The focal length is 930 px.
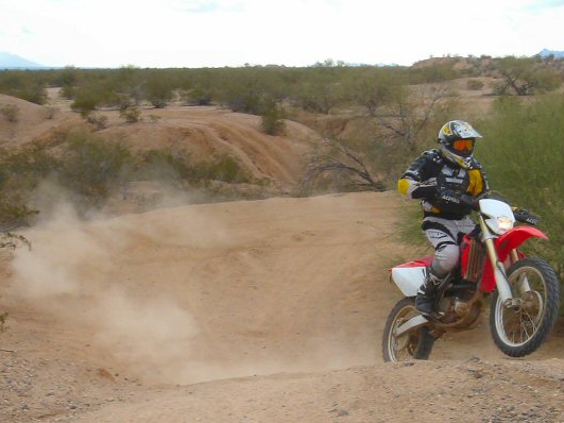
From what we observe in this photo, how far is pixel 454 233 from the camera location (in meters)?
8.75

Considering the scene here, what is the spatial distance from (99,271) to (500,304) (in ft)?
29.4

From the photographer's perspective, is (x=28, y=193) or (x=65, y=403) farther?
(x=28, y=193)

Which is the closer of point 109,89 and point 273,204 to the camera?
point 273,204

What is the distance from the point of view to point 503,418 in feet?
21.3

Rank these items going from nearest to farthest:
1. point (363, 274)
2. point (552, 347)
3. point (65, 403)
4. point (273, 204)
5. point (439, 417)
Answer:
point (439, 417) → point (65, 403) → point (552, 347) → point (363, 274) → point (273, 204)

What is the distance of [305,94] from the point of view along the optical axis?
151ft

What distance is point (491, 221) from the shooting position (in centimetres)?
812

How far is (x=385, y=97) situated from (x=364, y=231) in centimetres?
1173

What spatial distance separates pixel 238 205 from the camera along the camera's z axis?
1910 centimetres

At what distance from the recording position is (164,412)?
296 inches

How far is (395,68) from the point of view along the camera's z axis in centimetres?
3696

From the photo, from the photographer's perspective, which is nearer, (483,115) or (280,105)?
(483,115)

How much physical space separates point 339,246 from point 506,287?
9215 mm

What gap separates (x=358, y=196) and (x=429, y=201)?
11.7 meters

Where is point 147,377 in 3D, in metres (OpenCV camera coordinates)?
(-1.69, 2.08, 11.65)

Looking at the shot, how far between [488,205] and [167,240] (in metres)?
9.65

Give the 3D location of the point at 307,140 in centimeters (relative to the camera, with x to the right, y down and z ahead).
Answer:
(86, -235, 3122)

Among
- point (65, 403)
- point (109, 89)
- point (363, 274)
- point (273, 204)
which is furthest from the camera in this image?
point (109, 89)

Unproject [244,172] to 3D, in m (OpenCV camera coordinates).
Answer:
(-1.08, -1.13, 27.41)

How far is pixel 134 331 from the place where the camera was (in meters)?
13.7

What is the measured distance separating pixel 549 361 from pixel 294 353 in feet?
18.9

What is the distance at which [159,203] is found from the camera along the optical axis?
2160cm
